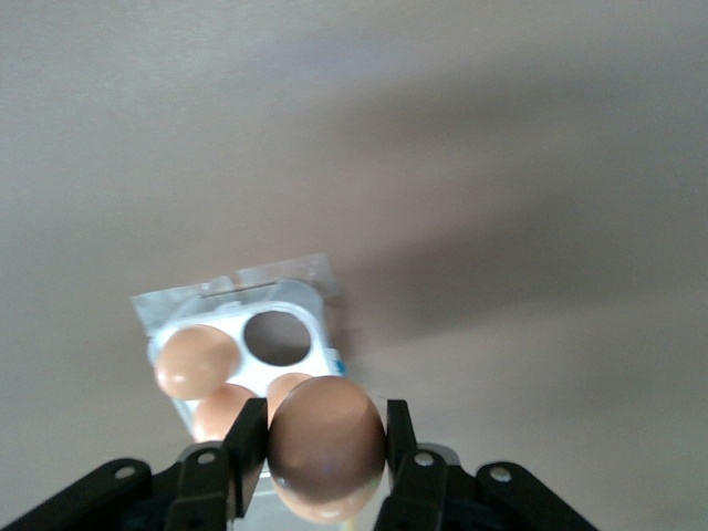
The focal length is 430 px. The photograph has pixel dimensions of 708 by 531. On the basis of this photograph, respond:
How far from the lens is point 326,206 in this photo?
0.242 metres

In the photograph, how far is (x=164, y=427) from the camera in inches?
12.43

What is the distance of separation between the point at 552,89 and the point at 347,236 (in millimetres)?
131

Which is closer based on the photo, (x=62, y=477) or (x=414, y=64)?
(x=414, y=64)

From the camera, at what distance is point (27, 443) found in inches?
12.89

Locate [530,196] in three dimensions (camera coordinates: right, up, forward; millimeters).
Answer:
(96, 39, 236)

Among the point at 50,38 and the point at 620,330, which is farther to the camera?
the point at 620,330

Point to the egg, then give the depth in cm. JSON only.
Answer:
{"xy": [329, 446], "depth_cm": 14.7}

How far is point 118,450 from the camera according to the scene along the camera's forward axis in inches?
12.90

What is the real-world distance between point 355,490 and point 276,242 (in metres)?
0.147

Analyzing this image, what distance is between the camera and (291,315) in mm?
260

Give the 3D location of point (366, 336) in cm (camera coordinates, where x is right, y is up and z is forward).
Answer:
(0.6, -4.5, 27.8)

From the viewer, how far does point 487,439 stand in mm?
312

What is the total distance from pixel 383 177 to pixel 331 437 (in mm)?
140

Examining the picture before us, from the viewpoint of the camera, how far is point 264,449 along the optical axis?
0.154m

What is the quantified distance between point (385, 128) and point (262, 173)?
0.071 m

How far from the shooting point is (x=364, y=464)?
150 millimetres
